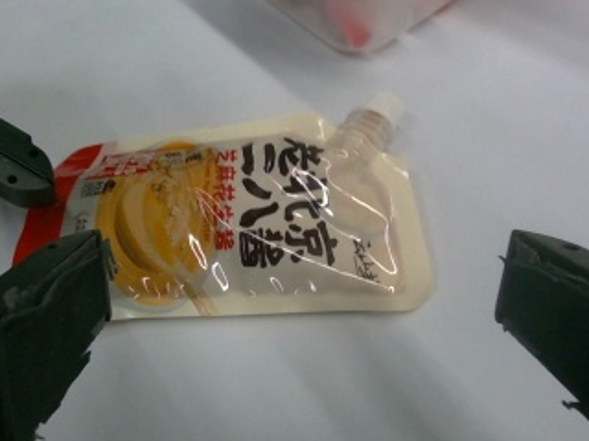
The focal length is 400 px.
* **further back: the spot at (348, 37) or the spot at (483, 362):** spot at (348, 37)
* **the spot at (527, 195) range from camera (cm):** 16.8
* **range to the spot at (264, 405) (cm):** 13.7
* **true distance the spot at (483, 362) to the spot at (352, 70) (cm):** 14.8
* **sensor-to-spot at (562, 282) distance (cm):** 7.5
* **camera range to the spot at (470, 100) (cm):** 19.5
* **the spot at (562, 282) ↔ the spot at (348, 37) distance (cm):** 16.5
